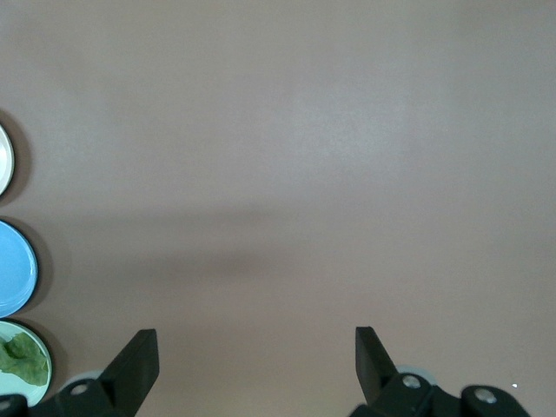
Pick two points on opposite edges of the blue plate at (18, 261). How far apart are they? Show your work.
Actual size ≈ 14.8 cm
Edge pixels: (18, 232), (18, 309)
Size in pixels = 309 - 232 = 77 px
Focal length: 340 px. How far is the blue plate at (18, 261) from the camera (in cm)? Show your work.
Distance from the camera = focal length * actual size / size in pixels = 340 * 14.8 / 77 = 65.4 cm
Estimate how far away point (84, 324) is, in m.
0.66
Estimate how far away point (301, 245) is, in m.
0.63
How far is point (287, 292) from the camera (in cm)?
63.7
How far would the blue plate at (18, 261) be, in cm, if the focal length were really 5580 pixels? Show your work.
Distance from the camera = focal length * actual size / size in pixels = 5580 * 14.8 / 77 = 1072.5 cm
